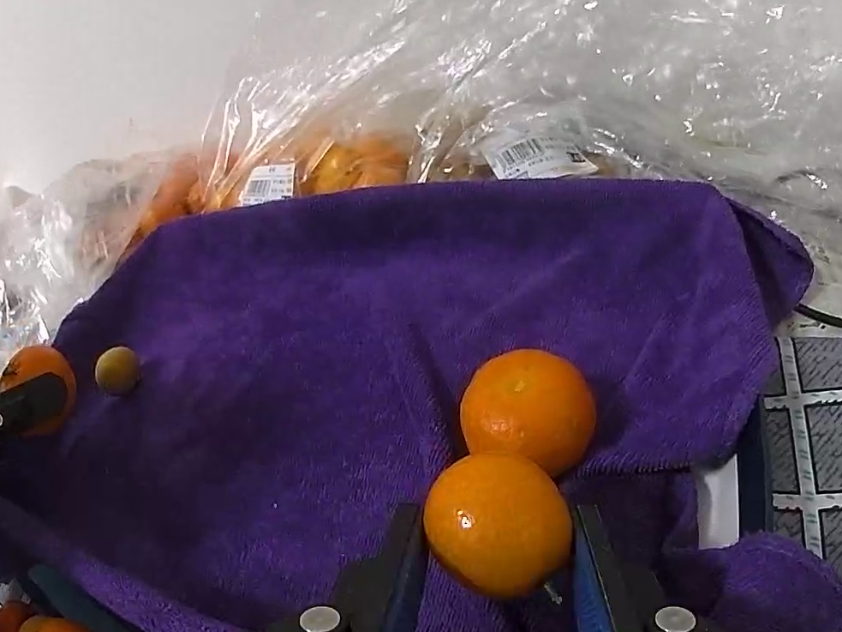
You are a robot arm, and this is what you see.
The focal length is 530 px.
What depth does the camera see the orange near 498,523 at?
4.1 in or so.
